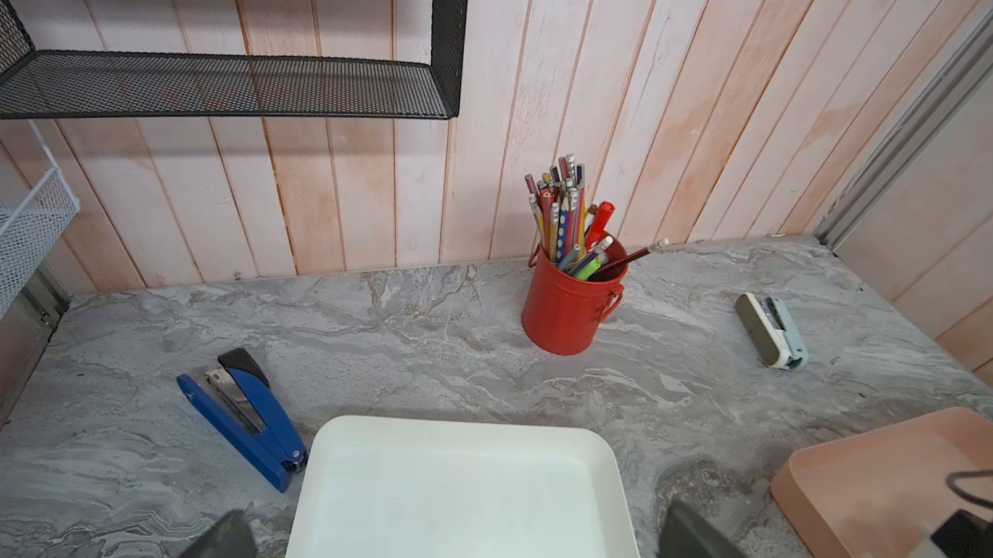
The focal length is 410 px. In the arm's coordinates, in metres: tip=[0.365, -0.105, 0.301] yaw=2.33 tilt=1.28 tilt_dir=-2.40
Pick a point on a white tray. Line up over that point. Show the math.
White tray: at (452, 431)
Going straight down, the gripper lands: below the image
Offset right in the image ~ 0.014 m
Offset up in the image ~ 0.160 m
Image right, in the arm's axes = (cos(yaw), sin(yaw)) = (cos(2.33), sin(2.33)) = (-0.688, 0.725)
Image up, in the arm's axes = (-sin(yaw), cos(yaw)) = (-0.725, -0.688)
Move = offset right * image right + offset up * image up = 0.014 * (-0.688, 0.725) + 0.160 * (-0.725, -0.688) = (-0.126, -0.100) m
Goal = tip + move = (0.365, -0.105) + (-0.126, -0.100) = (0.239, -0.205) m
Length of the move = sqrt((-0.126)**2 + (-0.100)**2) = 0.161 m
Lined up already (within 0.02 m)? 0.161 >= 0.02, so no
